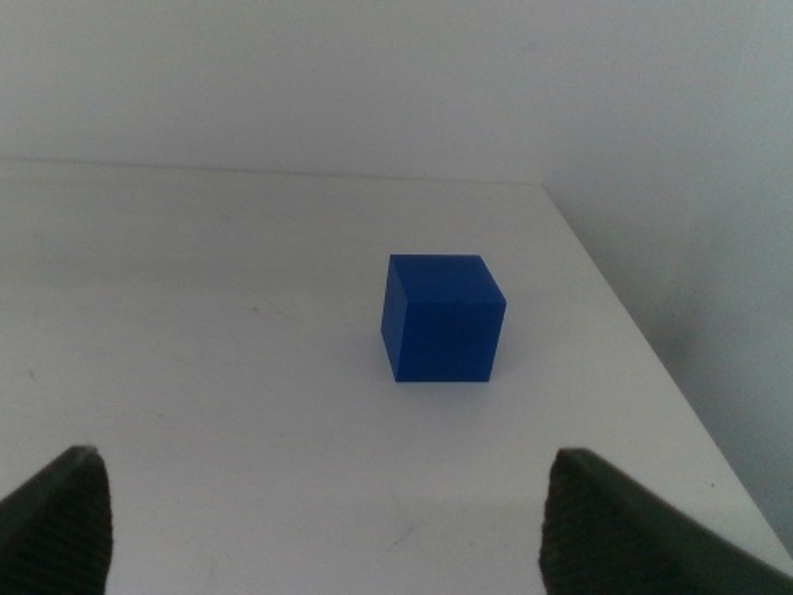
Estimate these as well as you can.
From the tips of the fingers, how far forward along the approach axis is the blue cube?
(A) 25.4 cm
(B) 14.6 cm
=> (A)
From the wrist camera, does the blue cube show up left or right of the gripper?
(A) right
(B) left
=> (A)
